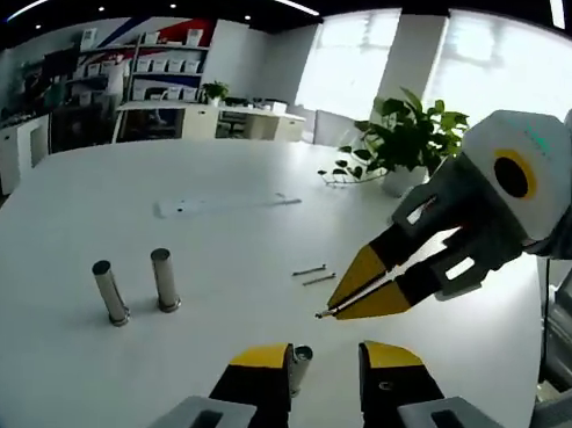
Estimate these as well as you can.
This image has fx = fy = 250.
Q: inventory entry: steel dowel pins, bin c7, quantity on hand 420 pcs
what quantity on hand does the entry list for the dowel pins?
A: the entry lists 420 pcs on hand.
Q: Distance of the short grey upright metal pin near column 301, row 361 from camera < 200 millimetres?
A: yes
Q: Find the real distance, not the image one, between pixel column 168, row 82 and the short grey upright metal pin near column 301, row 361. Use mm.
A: approximately 5383 millimetres
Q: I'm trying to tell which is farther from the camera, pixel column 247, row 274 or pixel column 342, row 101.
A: pixel column 342, row 101
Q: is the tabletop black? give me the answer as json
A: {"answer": "no"}
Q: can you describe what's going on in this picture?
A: a robot gripper with yellow-tipped fingers reaches in from the right over a white table, with another pair of yellow and black jaws at the bottom edge. metal cylinders and a couple of thin little pins are on the table, along with a leafy potted plant. behind it there's an office-like room with shelves and bright windows.
